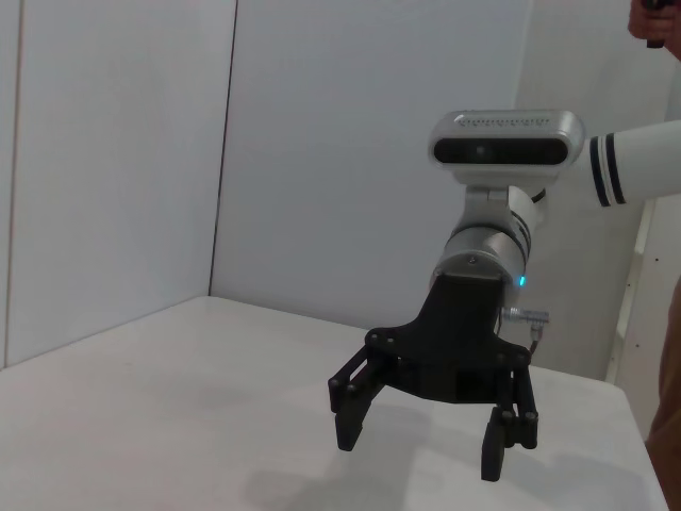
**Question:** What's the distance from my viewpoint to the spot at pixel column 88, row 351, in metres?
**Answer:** About 0.704 metres.

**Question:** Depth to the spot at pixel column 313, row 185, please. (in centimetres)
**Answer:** About 95.4 centimetres.

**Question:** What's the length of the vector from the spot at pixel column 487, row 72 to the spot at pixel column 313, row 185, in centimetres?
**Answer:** About 28.7 centimetres.

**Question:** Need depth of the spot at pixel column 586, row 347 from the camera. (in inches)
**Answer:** About 69.3 inches.

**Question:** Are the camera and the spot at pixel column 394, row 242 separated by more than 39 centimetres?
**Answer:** Yes.

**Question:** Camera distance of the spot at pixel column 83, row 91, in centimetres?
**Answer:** About 66.6 centimetres.

